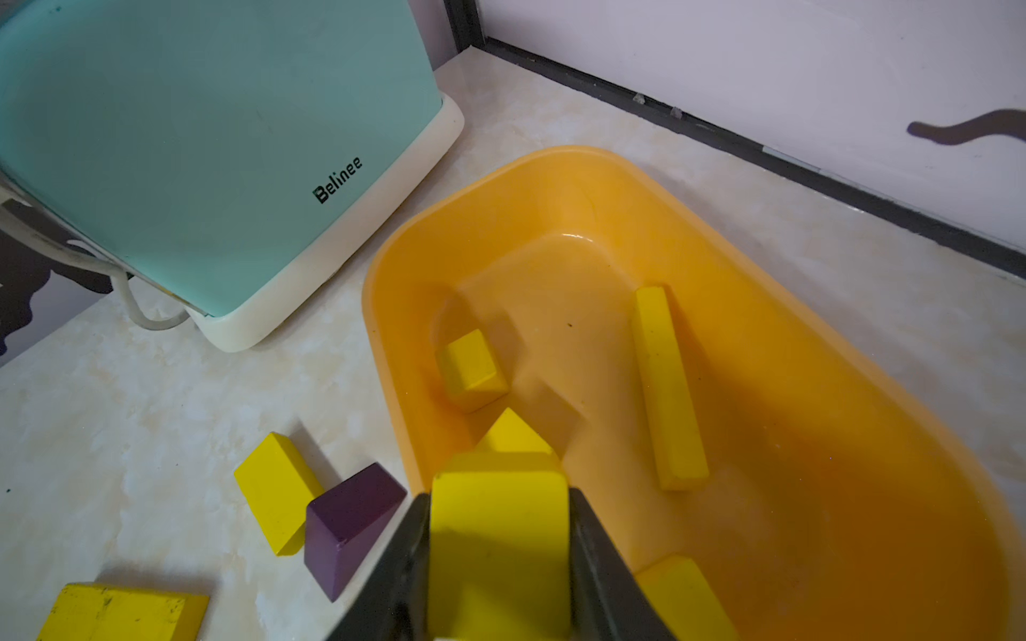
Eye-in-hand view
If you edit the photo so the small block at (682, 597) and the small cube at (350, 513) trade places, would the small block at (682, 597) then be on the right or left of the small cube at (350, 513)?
Left.
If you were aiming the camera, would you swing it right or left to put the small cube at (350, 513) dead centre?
Left.
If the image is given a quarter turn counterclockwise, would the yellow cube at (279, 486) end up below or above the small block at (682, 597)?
Below.
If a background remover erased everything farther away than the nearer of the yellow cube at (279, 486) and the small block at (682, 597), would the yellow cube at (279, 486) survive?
No.
